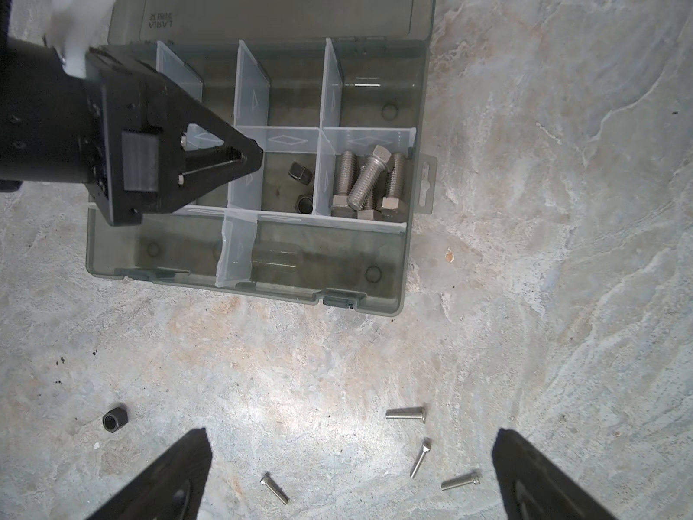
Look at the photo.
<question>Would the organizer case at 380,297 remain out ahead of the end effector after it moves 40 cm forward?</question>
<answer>no</answer>
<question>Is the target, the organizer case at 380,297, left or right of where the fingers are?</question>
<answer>right</answer>
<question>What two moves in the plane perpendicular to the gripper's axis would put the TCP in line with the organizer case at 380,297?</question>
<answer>right 3.2 cm, down 5.2 cm</answer>
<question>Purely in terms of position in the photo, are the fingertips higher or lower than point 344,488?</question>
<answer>higher</answer>
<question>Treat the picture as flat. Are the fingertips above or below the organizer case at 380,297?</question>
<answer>below</answer>
